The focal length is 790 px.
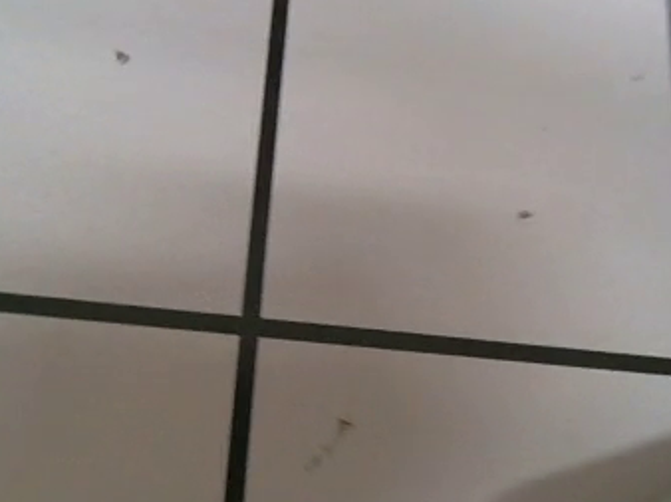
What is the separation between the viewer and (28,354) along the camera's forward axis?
0.148m

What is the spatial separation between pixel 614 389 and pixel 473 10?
0.310ft

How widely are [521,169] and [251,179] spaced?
6.1 centimetres

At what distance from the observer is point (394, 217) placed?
0.170 metres

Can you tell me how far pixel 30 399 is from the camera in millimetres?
146

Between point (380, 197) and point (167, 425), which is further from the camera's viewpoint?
point (380, 197)

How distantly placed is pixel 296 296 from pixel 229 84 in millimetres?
50

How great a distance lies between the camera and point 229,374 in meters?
0.153

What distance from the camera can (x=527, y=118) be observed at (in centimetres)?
18.4

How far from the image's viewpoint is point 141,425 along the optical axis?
147 mm

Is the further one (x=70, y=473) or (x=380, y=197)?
(x=380, y=197)

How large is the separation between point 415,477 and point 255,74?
9.3cm

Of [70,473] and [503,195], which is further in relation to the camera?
[503,195]

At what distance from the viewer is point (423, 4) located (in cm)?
18.9

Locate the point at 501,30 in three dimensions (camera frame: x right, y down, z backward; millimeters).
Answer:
(40, -53, -190)

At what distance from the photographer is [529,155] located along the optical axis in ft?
0.592

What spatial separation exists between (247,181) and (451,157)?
0.046 metres

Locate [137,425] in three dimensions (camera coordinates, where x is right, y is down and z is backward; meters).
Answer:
(-0.037, 0.033, -0.147)

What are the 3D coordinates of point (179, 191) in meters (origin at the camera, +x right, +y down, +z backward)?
(-0.032, -0.012, -0.164)

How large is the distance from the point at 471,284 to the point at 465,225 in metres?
0.014

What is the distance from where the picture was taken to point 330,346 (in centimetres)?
15.8
